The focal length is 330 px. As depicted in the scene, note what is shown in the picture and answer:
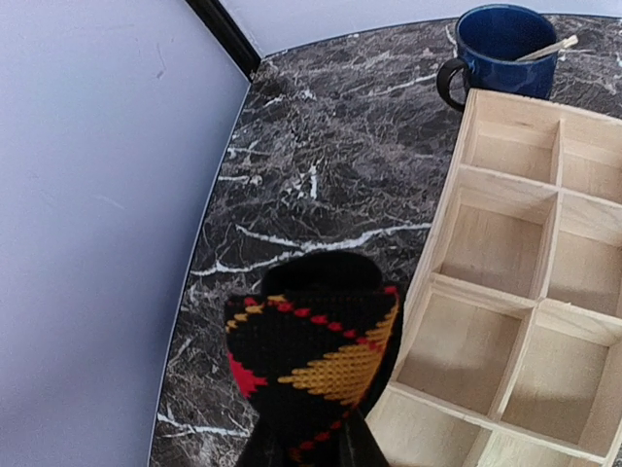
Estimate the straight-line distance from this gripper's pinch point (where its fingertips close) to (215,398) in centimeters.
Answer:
22.4

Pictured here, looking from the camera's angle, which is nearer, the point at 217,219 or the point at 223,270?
the point at 223,270

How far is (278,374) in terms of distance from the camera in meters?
0.068

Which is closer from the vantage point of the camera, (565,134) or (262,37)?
(565,134)

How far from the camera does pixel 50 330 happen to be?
0.243 m

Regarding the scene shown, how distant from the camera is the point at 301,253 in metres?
0.300

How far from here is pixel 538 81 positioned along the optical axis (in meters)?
0.193

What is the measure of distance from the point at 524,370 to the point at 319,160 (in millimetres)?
266

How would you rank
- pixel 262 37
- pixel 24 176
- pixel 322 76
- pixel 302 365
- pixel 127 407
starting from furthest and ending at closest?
pixel 262 37, pixel 322 76, pixel 127 407, pixel 24 176, pixel 302 365

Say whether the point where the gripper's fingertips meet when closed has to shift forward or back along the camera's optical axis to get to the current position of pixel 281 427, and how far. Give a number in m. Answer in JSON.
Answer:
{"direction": "back", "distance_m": 0.023}

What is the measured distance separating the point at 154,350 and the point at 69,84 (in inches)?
12.05

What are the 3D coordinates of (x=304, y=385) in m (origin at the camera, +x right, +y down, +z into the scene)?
(0.000, 0.033, 0.068)

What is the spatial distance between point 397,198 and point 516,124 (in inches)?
4.88

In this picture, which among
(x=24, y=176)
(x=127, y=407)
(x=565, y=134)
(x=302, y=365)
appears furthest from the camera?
(x=127, y=407)

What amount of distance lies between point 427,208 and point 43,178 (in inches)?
13.77

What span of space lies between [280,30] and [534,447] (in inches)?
22.79

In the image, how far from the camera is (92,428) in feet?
0.855

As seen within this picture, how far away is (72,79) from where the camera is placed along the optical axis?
26.3cm

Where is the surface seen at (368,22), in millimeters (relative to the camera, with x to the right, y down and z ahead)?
(95, -307, 411)

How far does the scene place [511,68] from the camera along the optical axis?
0.189 metres

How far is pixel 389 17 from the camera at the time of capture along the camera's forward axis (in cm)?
39.2

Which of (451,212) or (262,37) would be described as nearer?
(451,212)

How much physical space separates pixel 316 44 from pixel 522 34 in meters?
0.298

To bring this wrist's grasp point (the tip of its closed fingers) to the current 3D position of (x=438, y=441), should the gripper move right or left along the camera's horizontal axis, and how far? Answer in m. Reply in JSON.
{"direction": "right", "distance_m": 0.091}

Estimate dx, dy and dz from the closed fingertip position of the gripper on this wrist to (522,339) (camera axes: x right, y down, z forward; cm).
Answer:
(13.2, 1.2, 7.6)

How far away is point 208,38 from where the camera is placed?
447mm

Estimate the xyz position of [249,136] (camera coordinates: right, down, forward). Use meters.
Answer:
(-0.067, -0.123, 0.402)
